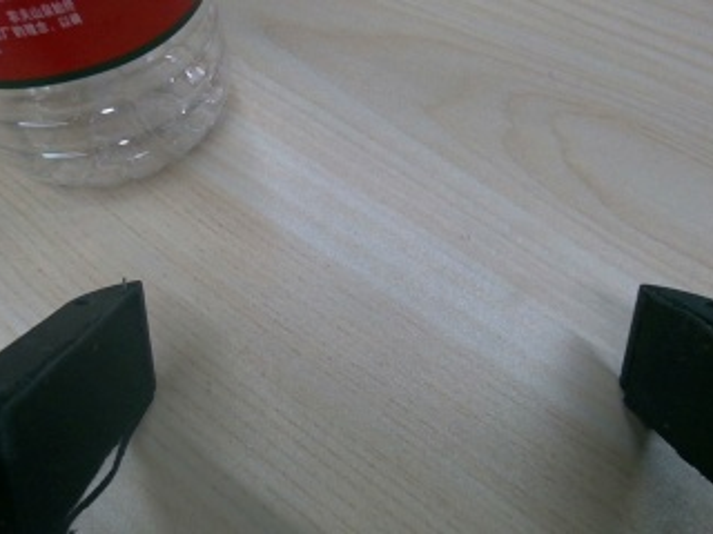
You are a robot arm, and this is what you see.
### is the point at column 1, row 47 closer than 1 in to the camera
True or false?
False.

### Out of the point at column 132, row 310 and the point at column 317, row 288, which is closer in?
The point at column 132, row 310.

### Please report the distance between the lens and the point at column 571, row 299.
Approximately 4.2 in.

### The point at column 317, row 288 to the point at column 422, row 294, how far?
Approximately 0.9 in.

